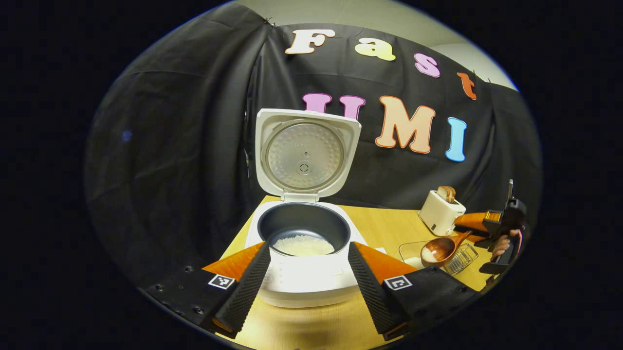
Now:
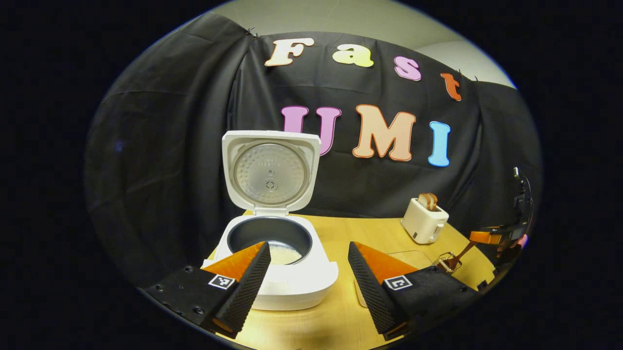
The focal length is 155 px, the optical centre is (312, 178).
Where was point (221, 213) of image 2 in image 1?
[236, 203]
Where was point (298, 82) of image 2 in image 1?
[320, 71]
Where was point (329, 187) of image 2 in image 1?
[350, 176]
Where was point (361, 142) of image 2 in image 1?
[384, 132]
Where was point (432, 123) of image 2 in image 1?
[450, 119]
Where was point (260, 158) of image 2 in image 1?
[297, 139]
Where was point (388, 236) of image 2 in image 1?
[408, 227]
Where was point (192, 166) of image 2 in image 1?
[208, 151]
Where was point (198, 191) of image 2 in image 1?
[213, 178]
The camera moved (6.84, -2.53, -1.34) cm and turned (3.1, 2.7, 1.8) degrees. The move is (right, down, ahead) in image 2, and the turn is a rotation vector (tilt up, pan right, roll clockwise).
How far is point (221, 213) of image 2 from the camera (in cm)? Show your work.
In image 1: (236, 203)
Lens distortion: too large to triangulate
Estimated depth ≈ 73.5 cm
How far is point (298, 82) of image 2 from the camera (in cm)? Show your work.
In image 1: (320, 71)
Lens distortion: too large to triangulate
Estimated depth ≈ 64.8 cm
